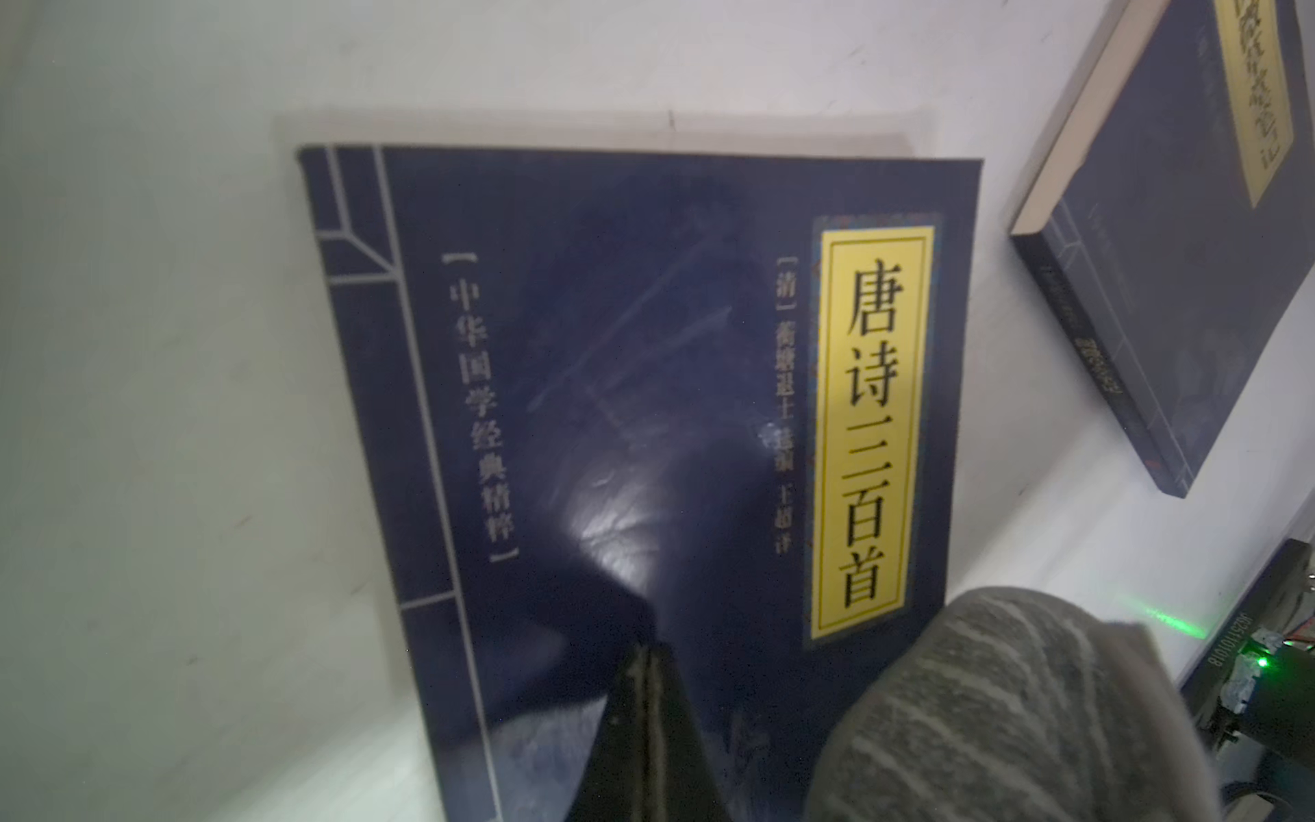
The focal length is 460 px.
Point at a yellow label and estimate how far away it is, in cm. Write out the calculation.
Location: (874, 295)
Opposite edges: (865, 620), (877, 229)
Apparent size = sqrt((877 - 865)^2 + (620 - 229)^2) = 391 px
Physical size: about 9.3 cm
Depth = focal length * physical size / apparent size = 460 * 9.3 / 391 = 10.9 cm
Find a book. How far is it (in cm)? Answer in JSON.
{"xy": [655, 346], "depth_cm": 8.6}
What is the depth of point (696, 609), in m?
0.102
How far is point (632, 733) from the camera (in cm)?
7.0
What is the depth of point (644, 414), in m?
0.089
